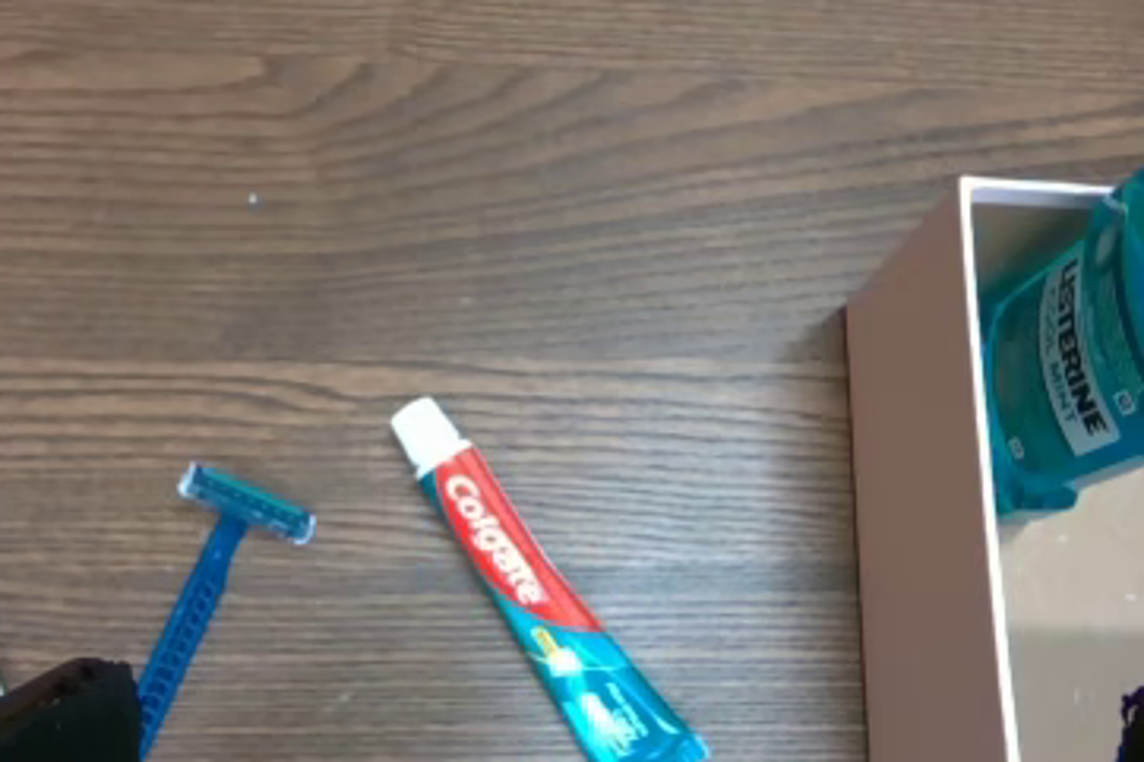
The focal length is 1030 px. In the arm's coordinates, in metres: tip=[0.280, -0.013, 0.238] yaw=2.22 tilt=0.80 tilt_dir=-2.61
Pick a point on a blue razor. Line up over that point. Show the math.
Blue razor: pixel (251, 510)
Spot straight below the gripper: (524, 715)
Error right in the picture ≈ -0.088 m
Error up in the picture ≈ 0.059 m
Picture right, in the arm's axes = (cos(yaw), sin(yaw)) = (cos(2.22), sin(2.22)) = (-0.605, 0.797)
Picture up, in the arm's axes = (-sin(yaw), cos(yaw)) = (-0.797, -0.605)
Move = error right × picture right + error up × picture up = -0.088 × (-0.605, 0.797) + 0.059 × (-0.797, -0.605) = (0.006, -0.106) m
New position = tip + move = (0.280, -0.013) + (0.006, -0.106) = (0.286, -0.119) m
Length of the move = √(0.006² + (-0.106)²) = 0.106 m
Already lined up (within 0.02 m)? 0.106 ≥ 0.02, so no
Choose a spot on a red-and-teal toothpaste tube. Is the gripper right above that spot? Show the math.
Red-and-teal toothpaste tube: pixel (643, 747)
Spot straight below the gripper: (524, 715)
Error right in the picture ≈ 0.036 m
Error up in the picture ≈ -0.009 m
Picture right, in the arm's axes = (cos(yaw), sin(yaw)) = (cos(2.22), sin(2.22)) = (-0.605, 0.797)
Picture up, in the arm's axes = (-sin(yaw), cos(yaw)) = (-0.797, -0.605)
Move = error right × picture right + error up × picture up = 0.036 × (-0.605, 0.797) + (-0.009) × (-0.797, -0.605) = (-0.015, 0.034) m
New position = tip + move = (0.280, -0.013) + (-0.015, 0.034) = (0.265, 0.021) m
Length of the move = √((-0.015)² + 0.034²) = 0.037 m
Lined up (within 0.02 m)? 0.037 ≥ 0.02, so no
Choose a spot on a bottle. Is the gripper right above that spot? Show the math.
Bottle: pixel (1136, 336)
Spot straight below the gripper: (524, 715)
Error right in the picture ≈ 0.143 m
Error up in the picture ≈ 0.091 m
Picture right, in the arm's axes = (cos(yaw), sin(yaw)) = (cos(2.22), sin(2.22)) = (-0.605, 0.797)
Picture up, in the arm's axes = (-sin(yaw), cos(yaw)) = (-0.797, -0.605)
Move = error right × picture right + error up × picture up = 0.143 × (-0.605, 0.797) + 0.091 × (-0.797, -0.605) = (-0.159, 0.059) m
New position = tip + move = (0.280, -0.013) + (-0.159, 0.059) = (0.121, 0.046) m
Length of the move = √((-0.159)² + 0.059²) = 0.170 m
Lined up (within 0.02 m)? 0.170 ≥ 0.02, so no
